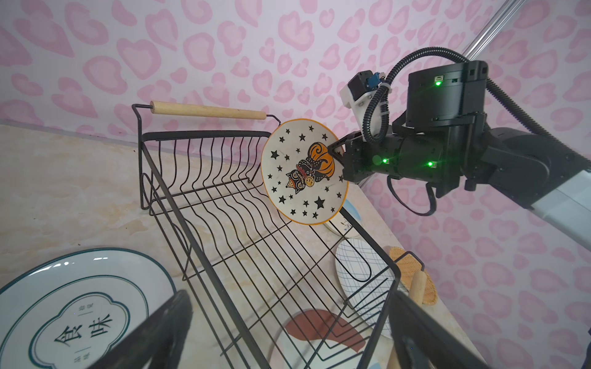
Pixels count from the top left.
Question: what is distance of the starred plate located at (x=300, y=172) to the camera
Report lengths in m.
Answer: about 0.465 metres

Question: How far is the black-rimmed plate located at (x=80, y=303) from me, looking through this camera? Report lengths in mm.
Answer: about 278 millimetres

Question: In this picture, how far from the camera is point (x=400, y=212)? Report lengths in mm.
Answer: about 870 millimetres

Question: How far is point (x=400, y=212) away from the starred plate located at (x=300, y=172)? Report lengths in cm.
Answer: about 62.2 centimetres

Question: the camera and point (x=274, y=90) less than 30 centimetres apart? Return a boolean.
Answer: false

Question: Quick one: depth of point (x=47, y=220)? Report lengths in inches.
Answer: about 12.7 inches

